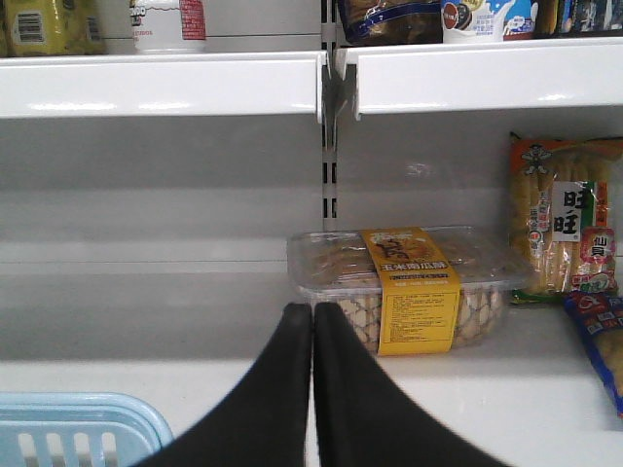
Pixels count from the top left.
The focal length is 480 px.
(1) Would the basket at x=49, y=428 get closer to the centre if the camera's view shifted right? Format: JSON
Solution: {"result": "no"}
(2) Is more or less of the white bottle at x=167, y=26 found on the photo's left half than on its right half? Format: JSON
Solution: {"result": "more"}
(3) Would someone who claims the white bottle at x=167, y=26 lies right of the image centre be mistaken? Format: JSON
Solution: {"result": "yes"}
